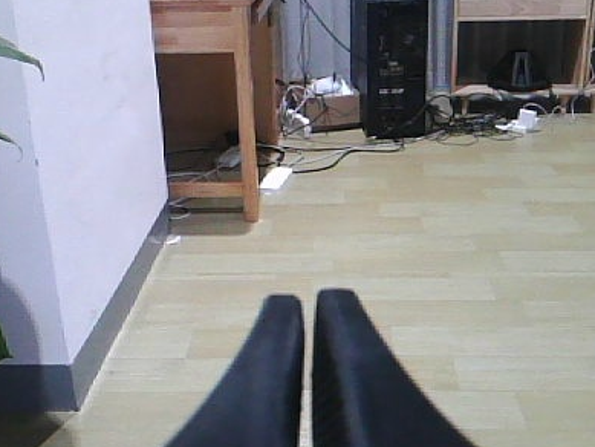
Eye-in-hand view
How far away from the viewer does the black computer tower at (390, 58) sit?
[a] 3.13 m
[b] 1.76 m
a
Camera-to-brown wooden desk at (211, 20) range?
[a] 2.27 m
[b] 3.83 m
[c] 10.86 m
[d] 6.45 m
a
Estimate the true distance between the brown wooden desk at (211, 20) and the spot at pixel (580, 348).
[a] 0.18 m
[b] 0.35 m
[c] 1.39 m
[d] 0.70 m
c
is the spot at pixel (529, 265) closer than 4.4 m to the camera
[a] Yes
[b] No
a
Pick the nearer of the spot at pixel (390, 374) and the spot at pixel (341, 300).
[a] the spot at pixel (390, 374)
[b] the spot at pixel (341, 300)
a
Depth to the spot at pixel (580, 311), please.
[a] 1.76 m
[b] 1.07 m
a
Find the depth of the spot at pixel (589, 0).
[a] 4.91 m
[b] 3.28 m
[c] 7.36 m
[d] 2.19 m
b
